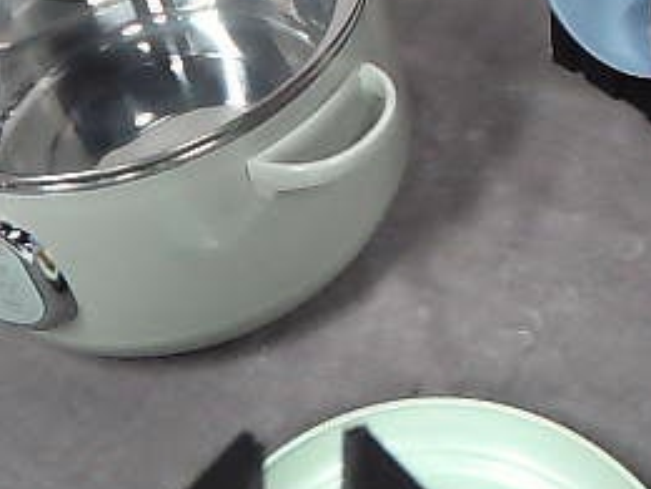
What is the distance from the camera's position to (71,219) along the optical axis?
1.483 feet

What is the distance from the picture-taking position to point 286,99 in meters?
0.458

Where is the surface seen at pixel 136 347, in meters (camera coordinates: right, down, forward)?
(-0.085, 0.046, 0.512)

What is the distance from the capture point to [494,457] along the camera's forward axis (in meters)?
0.471

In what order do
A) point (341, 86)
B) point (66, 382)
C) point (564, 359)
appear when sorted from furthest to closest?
point (66, 382)
point (564, 359)
point (341, 86)

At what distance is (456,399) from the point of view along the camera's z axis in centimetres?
48.0

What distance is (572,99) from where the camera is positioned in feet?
2.019

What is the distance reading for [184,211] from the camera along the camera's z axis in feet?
1.498

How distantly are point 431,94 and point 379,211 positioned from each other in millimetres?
130

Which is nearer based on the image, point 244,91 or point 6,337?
point 6,337

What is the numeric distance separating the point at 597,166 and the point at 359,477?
1.648 ft

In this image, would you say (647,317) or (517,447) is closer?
(517,447)

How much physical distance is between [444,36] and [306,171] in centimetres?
24.9

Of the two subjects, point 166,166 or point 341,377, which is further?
point 341,377

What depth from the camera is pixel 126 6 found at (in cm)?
59.1

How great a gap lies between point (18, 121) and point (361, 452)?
1.630 ft

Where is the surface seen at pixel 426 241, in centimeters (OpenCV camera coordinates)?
(5.1, -0.1, 56.9)

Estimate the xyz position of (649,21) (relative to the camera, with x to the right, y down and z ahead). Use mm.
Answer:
(167, -115, 583)

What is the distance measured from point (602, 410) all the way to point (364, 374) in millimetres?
106

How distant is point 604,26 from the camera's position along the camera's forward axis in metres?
0.572

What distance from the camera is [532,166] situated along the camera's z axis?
0.589 m

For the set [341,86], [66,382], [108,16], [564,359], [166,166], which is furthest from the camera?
[108,16]

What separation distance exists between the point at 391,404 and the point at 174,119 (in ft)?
0.740
